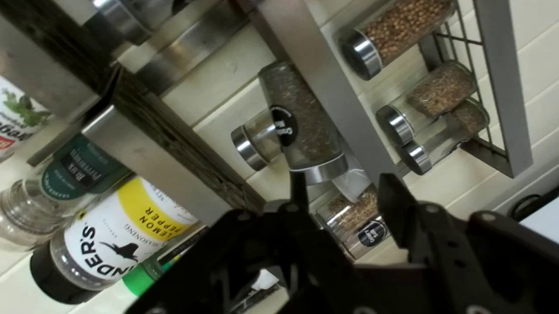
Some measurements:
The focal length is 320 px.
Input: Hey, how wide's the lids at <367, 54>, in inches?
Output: ~1.7 in
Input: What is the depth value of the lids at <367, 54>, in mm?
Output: ~254 mm
